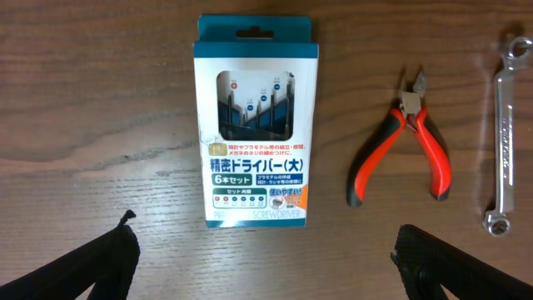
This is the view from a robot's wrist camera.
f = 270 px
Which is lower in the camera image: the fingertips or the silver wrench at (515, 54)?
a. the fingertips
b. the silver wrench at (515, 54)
a.
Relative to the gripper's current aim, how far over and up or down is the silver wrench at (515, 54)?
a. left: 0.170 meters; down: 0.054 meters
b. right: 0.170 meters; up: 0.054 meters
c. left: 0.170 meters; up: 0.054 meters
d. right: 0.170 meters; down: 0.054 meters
b.
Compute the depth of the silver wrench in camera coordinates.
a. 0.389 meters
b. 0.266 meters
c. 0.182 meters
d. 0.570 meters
c.
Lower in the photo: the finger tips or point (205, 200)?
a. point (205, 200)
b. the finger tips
b.
